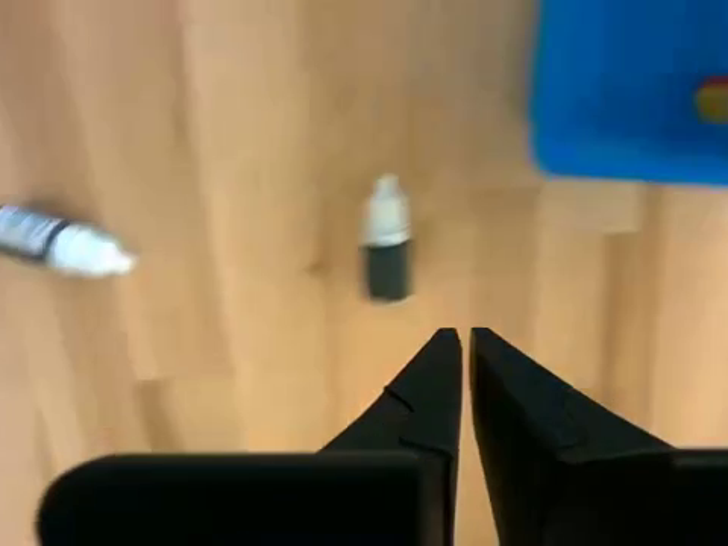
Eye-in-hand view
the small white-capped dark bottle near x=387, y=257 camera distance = 0.190 m
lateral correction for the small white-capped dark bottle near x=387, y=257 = left 0.026 m
